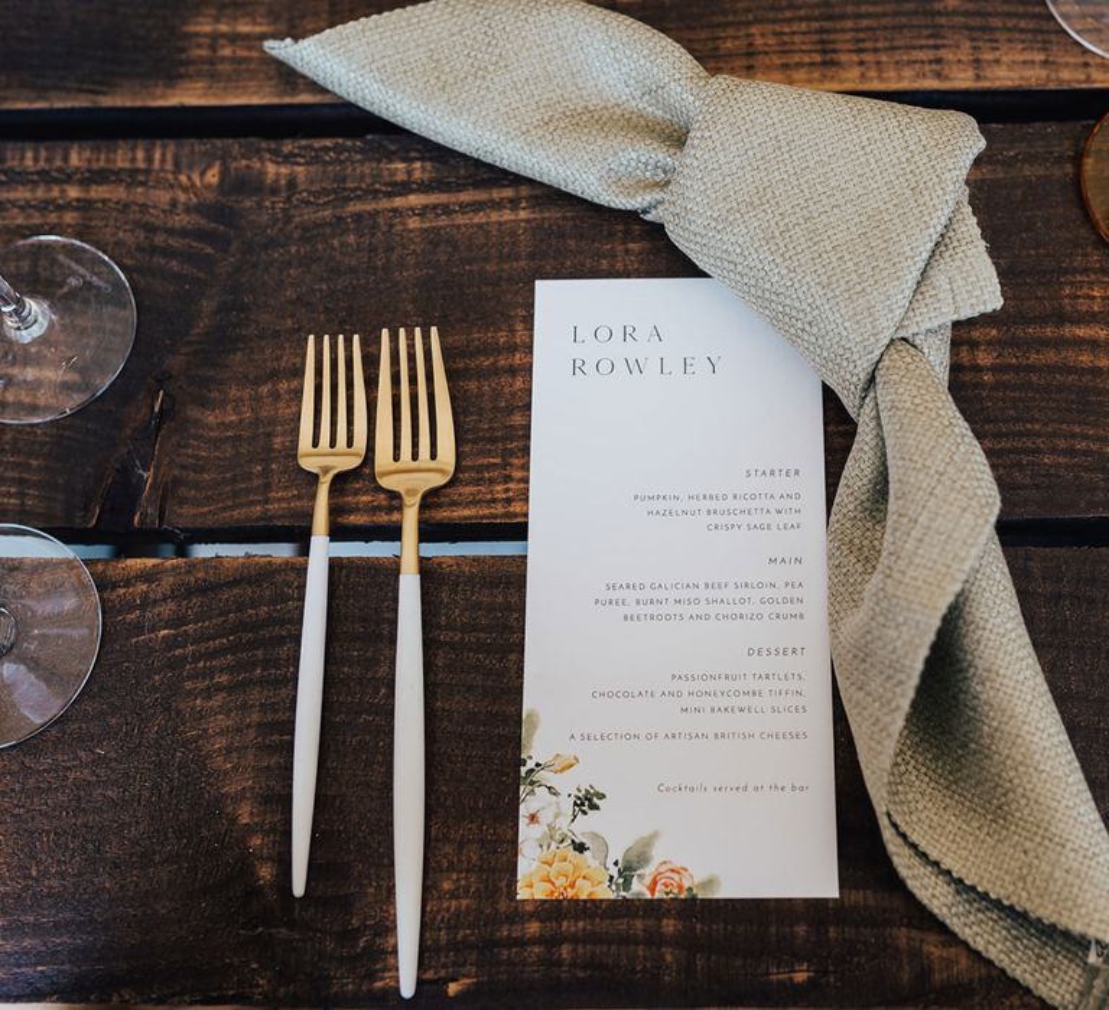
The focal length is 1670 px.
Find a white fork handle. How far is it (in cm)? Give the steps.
Location: (407, 779)
Endpoints: (407, 999), (410, 574)
Size in pixels = sqrt((410 - 407)**2 + (999 - 574)**2) = 425 px
True size ~ 13.7 cm
Distance from the camera = focal length * true size / size in pixels = 1670 * 13.7 / 425 = 53.8 cm
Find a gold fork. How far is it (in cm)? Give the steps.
Location: (409, 615)
Endpoints: (403, 996), (420, 332)
Size in pixels = sqrt((420 - 403)**2 + (996 - 332)**2) = 664 px
True size ~ 21.8 cm
Distance from the camera = focal length * true size / size in pixels = 1670 * 21.8 / 664 = 54.8 cm
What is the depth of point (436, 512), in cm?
57.0
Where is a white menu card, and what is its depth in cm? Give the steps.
Location: (673, 603)
Endpoints: (664, 283), (682, 893)
Size in pixels = sqrt((682 - 664)**2 + (893 - 283)**2) = 610 px
True size ~ 20.2 cm
Distance from the camera = focal length * true size / size in pixels = 1670 * 20.2 / 610 = 55.3 cm
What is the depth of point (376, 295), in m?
0.593
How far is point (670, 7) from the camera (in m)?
0.613
